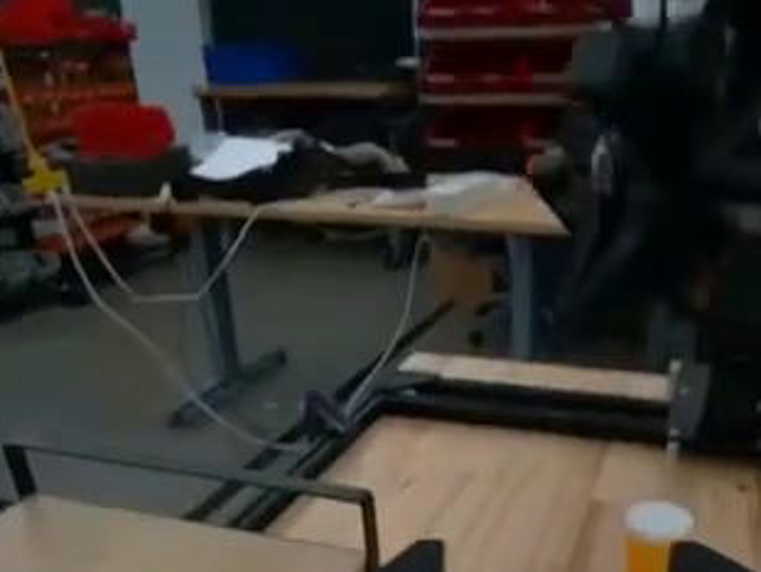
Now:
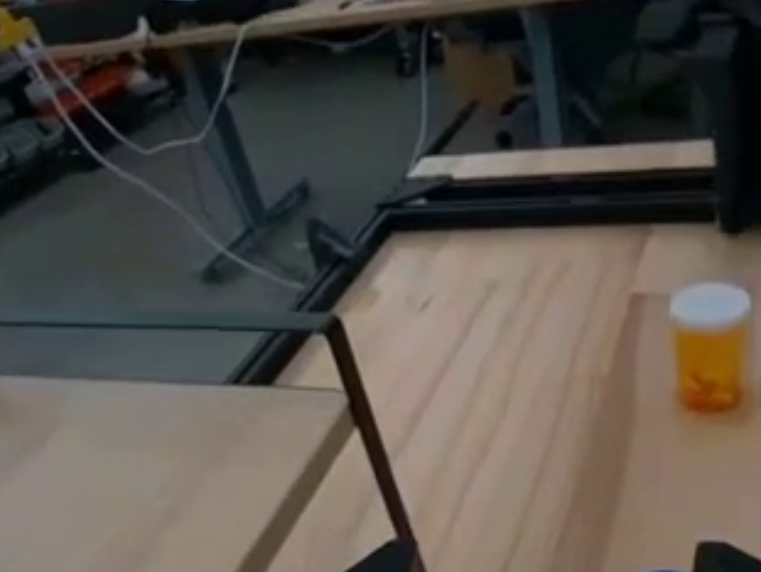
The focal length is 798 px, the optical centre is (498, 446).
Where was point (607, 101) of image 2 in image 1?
[572, 317]
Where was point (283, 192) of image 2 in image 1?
[260, 354]
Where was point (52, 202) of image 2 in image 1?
[32, 328]
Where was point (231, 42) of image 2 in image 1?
[244, 220]
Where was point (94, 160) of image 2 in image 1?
[85, 298]
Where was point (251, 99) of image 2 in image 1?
[245, 266]
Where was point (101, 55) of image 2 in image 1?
[120, 210]
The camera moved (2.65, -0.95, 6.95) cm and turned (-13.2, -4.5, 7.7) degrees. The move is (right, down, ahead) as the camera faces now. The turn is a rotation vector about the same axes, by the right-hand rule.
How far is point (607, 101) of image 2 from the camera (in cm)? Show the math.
In image 1: (572, 317)
Lens distortion: small
Corrected for the turn = (572, 317) rotated by (13.2, 4.5, -7.7) degrees = (611, 101)
Disparity in x = 611 - 607 = 4 px, too small to triangulate
Depth ~ 326.5 cm
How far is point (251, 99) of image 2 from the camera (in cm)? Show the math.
In image 1: (245, 266)
Lens distortion: small
Corrected for the turn = (245, 266) rotated by (13.2, 4.5, -7.7) degrees = (260, 101)
Disparity in x = 260 - 251 = 9 px, too small to triangulate
Depth ~ 450.9 cm
